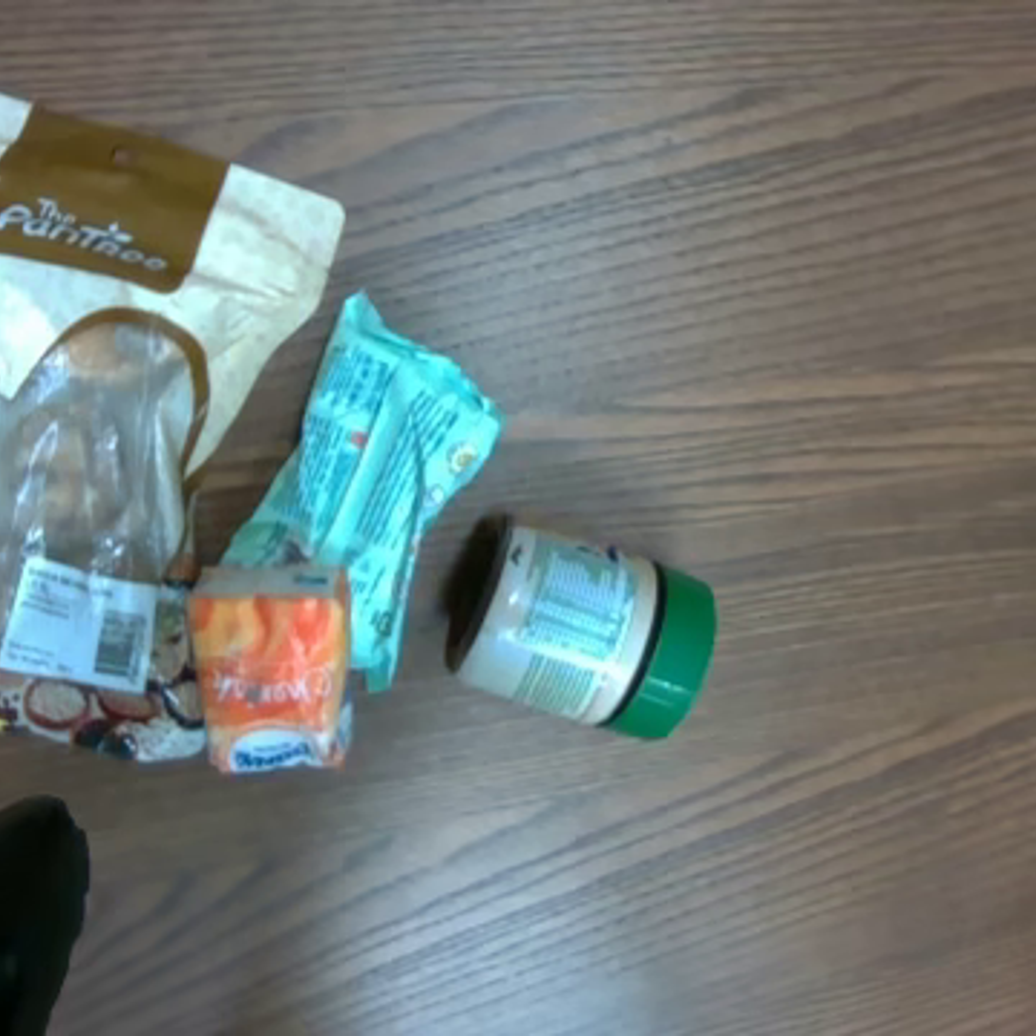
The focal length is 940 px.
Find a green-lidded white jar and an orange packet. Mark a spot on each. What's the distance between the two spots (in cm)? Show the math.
Green-lidded white jar: at (585, 631), depth ≈ 32.3 cm
Orange packet: at (271, 614), depth ≈ 31.8 cm
Gap across the image ≈ 10.7 cm
Depth gap = 32.3 - 31.8 = 0.5 cm
Distance = sqrt(gap across the image^2 + depth gap^2) = sqrt(10.7^2 + 0.5^2) = 10.7 cm
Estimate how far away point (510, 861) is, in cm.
39.7
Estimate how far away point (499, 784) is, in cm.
39.2
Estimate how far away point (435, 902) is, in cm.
39.2
